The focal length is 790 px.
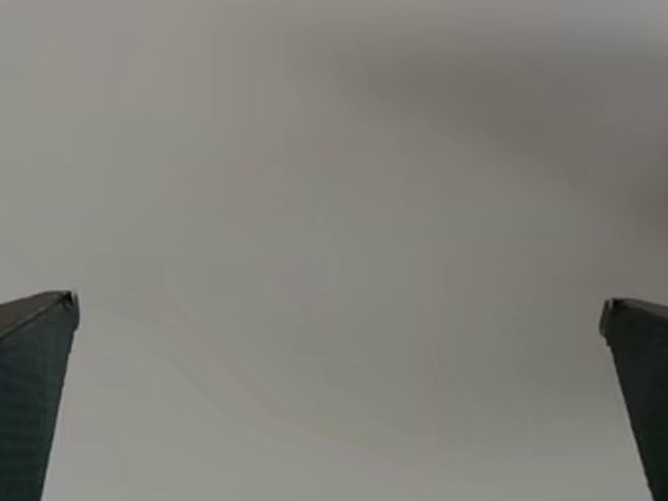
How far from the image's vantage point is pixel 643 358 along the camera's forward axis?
9.6cm

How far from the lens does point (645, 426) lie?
0.09m

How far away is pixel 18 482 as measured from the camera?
78 mm

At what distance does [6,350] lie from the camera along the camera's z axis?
75 millimetres
